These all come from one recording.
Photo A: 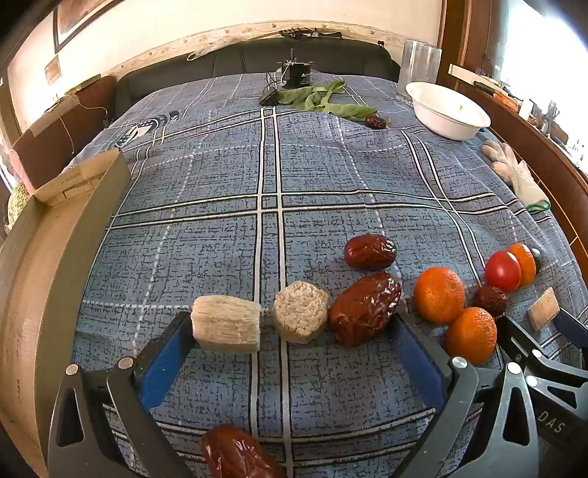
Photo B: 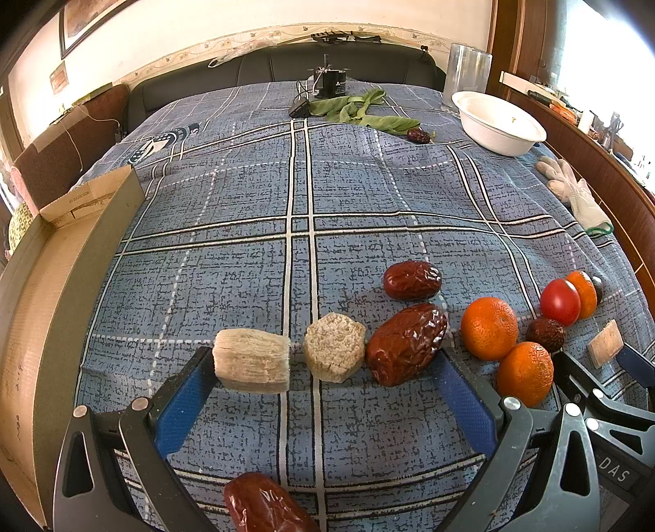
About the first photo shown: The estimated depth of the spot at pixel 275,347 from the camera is 0.10 meters.
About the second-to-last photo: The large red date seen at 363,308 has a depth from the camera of 0.10 meters.
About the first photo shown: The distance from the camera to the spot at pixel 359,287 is 0.10 meters.
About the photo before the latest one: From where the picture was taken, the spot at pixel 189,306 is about 0.12 meters away.
